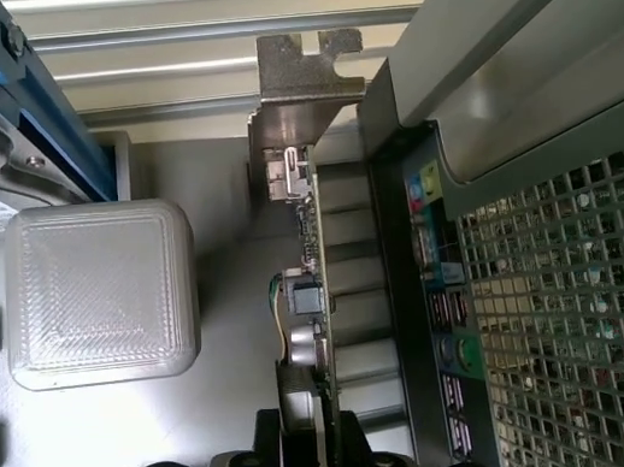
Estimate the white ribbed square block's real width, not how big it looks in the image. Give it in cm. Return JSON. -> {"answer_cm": 3.0}
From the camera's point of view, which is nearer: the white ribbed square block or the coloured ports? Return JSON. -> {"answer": "white ribbed square block"}
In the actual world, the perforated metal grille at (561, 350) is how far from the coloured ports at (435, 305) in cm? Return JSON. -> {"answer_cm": 7.2}
